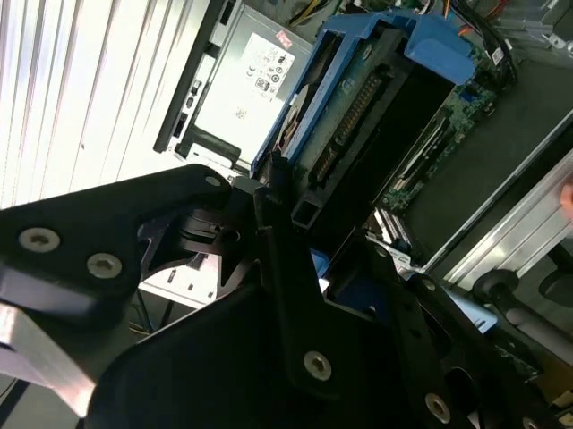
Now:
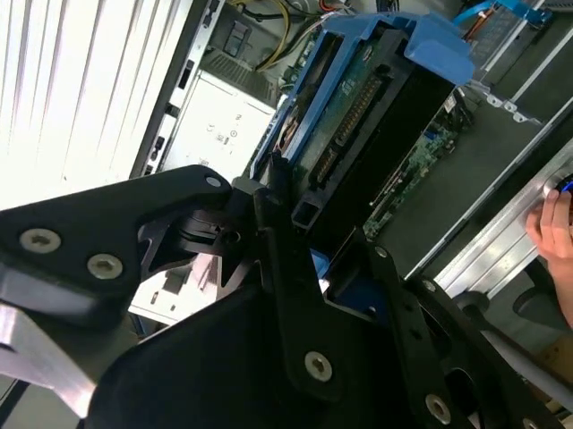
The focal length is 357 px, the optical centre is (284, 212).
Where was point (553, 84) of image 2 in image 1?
out of view
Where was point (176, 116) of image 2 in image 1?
[216, 56]
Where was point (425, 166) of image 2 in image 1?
[461, 132]
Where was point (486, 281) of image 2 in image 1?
[516, 259]
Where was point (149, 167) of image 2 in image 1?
[184, 115]
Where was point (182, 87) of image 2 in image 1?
[224, 22]
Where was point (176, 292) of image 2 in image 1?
[196, 268]
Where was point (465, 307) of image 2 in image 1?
[492, 287]
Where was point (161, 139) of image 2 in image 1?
[198, 83]
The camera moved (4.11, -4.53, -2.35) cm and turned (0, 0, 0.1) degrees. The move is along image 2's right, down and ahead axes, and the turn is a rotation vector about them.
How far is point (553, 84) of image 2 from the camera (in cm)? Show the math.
In image 1: out of view, so can't triangulate
Depth by eye ≈ 33.0 cm
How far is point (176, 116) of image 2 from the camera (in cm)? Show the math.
In image 1: (216, 56)
Lens distortion: small
Corrected for the turn = (216, 56) rotated by (0, 0, -0.1) degrees = (216, 56)
Shift in y = 56 - 116 = -60 px
Pixels from centre = 56 - 212 = -156 px
Depth = (focal length * move down - pixels from centre * move ahead) / shift = (357 * (-4.53) - (-156) * (-2.35)) / (-60) = (-1617.21 - 366.6) / (-60) = -1983.81 / (-60) = 33.1 cm
